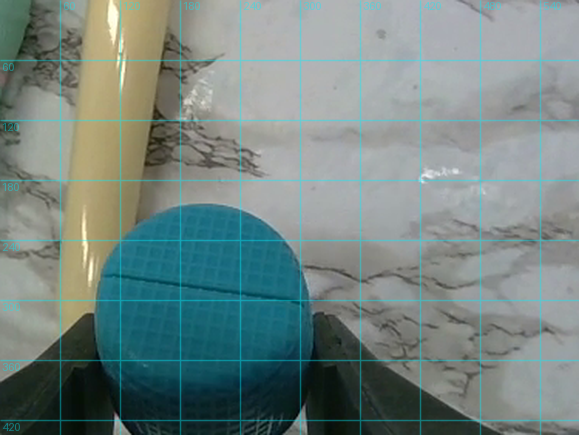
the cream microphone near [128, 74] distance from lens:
10 inches.
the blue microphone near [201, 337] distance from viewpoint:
4 inches.
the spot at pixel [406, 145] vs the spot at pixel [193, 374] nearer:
The spot at pixel [193, 374].
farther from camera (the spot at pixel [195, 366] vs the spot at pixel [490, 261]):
The spot at pixel [490, 261].
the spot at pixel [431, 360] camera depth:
11 inches.
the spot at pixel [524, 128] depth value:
11 inches.
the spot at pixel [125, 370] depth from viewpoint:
4 inches.
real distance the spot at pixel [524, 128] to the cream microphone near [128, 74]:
7 inches.
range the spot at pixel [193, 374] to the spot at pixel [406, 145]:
8 inches.
